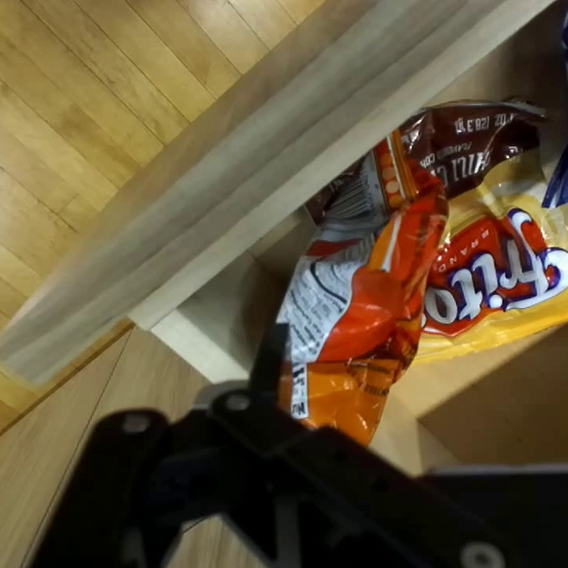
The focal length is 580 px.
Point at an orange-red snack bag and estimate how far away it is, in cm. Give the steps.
Position in the image: (352, 308)
Edge pixels: (301, 259), (423, 304)
Apparent size = √((423 − 301)² + (304 − 259)²) = 130 px
True size ≈ 5.0 cm
Depth = focal length × true size / apparent size = 580 × 5.0 / 130 = 22.3 cm
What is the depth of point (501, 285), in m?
0.264
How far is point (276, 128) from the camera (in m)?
0.158
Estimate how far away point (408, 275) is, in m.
0.212
